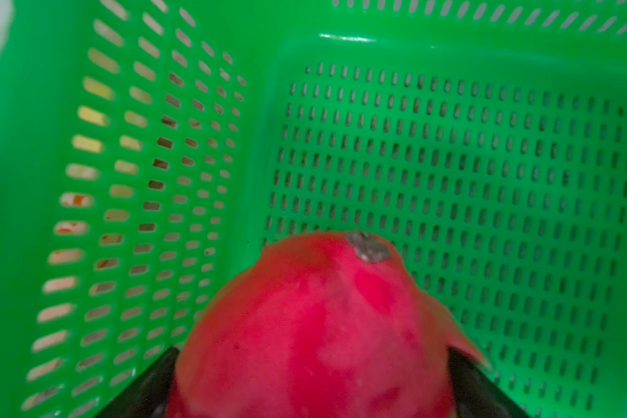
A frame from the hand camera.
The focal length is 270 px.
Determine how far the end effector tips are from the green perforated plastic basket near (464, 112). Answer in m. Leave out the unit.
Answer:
0.130
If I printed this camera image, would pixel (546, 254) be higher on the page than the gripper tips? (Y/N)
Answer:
Y
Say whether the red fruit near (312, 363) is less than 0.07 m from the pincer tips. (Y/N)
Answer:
Y
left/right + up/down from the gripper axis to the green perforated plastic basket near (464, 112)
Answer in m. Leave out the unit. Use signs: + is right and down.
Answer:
0.079, -0.066
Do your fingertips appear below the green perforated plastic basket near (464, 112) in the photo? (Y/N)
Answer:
Y
